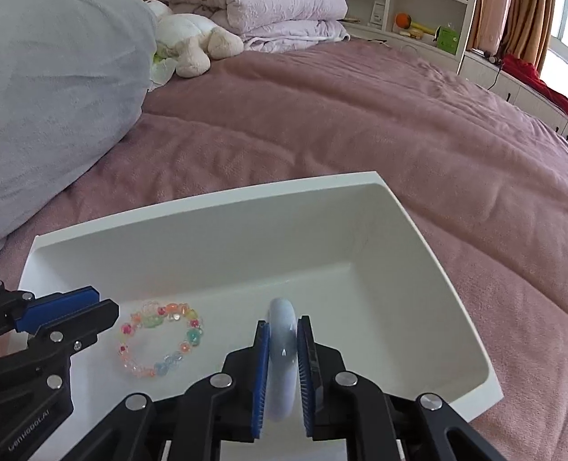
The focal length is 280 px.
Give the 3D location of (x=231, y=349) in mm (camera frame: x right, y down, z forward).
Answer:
(-44, 97, 208)

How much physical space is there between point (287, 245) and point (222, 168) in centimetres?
17.3

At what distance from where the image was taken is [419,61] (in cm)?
84.9

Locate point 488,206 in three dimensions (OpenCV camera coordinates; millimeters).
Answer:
(264, -38, 284)

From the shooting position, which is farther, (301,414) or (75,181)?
(75,181)

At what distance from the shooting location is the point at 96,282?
0.197m

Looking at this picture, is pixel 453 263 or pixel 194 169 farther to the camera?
pixel 194 169

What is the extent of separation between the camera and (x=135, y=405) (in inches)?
2.13

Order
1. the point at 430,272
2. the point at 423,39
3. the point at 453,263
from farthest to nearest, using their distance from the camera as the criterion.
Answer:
the point at 423,39, the point at 453,263, the point at 430,272

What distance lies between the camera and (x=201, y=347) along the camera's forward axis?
20.8 centimetres

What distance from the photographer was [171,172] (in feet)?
1.141

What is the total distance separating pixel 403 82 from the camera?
64.3 cm

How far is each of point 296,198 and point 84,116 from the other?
12.59 inches

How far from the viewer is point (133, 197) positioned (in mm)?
323

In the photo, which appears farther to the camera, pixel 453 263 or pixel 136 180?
pixel 136 180

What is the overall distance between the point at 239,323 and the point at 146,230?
0.362 feet

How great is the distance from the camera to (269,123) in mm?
400

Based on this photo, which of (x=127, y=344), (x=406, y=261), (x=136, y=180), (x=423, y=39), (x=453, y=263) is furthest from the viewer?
(x=423, y=39)

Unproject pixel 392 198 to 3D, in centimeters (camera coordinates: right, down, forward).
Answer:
(7.8, -2.4, 18.7)

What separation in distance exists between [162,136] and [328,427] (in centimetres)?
46.0

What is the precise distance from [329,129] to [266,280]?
0.809 ft

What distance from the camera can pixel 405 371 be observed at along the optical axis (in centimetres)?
18.1

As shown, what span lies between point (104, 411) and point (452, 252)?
0.372 metres
